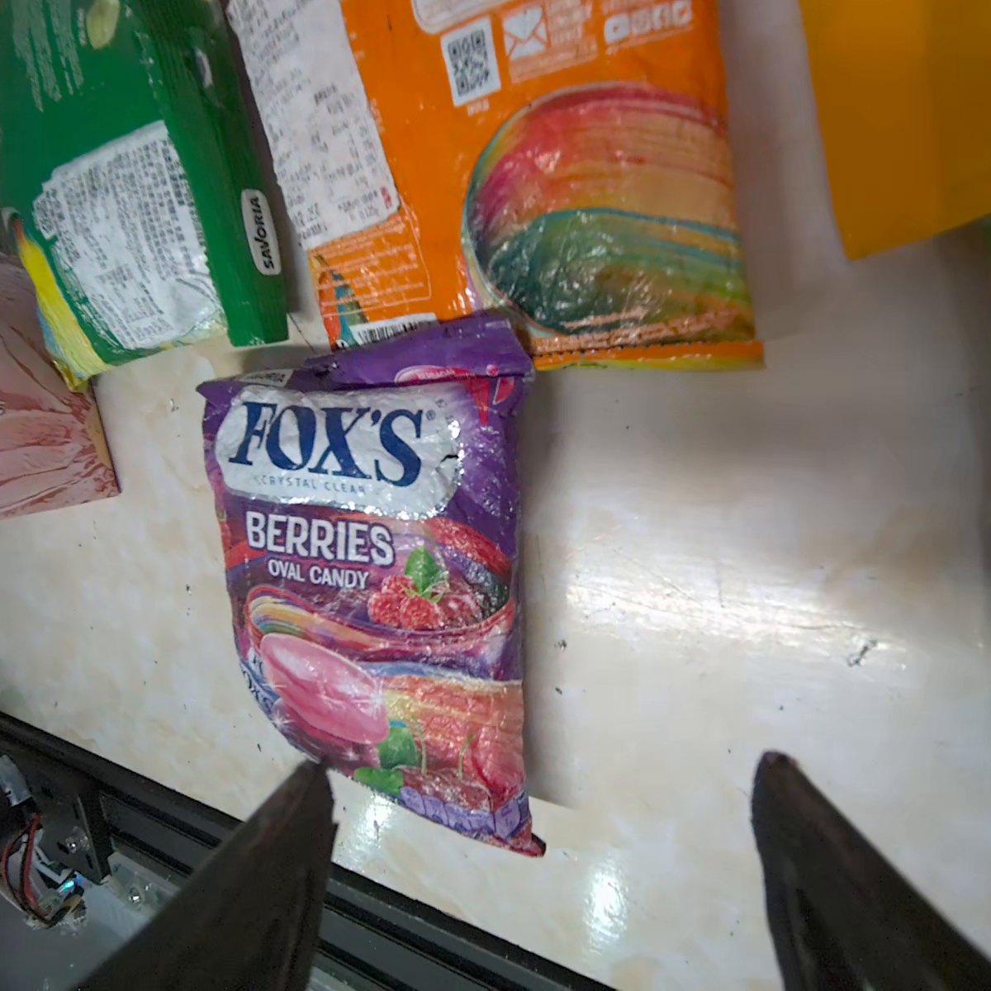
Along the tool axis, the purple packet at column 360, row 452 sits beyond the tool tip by 8 centimeters.
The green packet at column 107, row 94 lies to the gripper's left.
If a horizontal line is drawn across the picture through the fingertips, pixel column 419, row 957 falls below it.
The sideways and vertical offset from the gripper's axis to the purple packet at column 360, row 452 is 5 centimeters to the left and 2 centimeters up.
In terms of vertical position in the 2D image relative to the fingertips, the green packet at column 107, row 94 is further up.
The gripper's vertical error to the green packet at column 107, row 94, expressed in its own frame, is 11 centimeters up.
